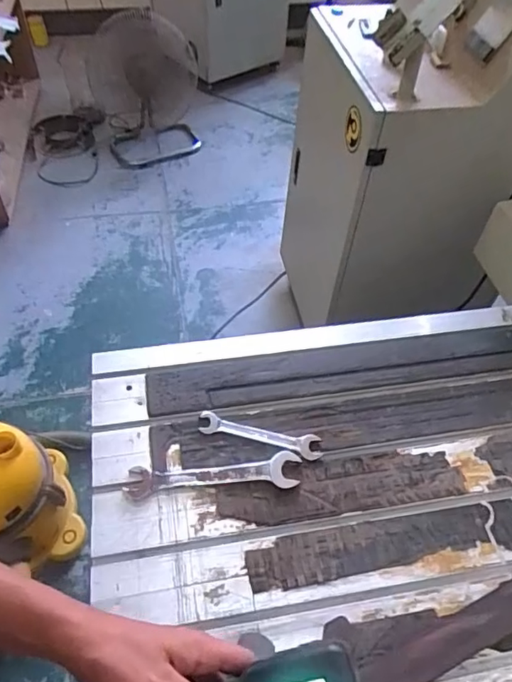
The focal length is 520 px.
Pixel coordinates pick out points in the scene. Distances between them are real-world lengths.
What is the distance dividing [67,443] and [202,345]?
2.780 feet

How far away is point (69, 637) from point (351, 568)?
43.5 centimetres

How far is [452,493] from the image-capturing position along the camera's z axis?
773mm

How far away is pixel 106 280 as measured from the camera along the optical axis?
208.5cm

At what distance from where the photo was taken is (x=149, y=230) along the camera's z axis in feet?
7.475

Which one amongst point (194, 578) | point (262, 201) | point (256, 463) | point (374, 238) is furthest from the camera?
point (262, 201)

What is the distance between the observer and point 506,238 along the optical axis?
3.744 ft

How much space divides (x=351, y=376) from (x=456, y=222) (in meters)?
0.697

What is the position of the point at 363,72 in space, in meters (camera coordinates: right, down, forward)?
(0.244, -0.609, 1.199)

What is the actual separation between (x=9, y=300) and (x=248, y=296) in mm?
917

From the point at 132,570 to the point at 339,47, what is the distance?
121.2 cm

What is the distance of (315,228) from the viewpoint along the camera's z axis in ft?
6.146

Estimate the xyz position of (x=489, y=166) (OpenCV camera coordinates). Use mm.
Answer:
(550, -411, 1247)

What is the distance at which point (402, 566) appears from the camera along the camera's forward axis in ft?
2.299

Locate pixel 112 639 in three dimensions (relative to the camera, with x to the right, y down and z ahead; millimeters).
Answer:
(-100, 207, 355)

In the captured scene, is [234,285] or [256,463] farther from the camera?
[234,285]

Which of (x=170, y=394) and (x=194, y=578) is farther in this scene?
(x=170, y=394)

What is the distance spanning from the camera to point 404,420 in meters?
0.846

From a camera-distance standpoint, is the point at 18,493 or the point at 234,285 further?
the point at 234,285

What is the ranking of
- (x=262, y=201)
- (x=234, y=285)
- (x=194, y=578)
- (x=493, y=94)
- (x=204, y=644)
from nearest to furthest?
(x=204, y=644), (x=194, y=578), (x=493, y=94), (x=234, y=285), (x=262, y=201)

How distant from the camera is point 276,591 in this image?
26.45 inches

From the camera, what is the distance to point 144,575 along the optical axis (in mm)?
680

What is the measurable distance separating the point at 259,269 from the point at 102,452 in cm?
145.2
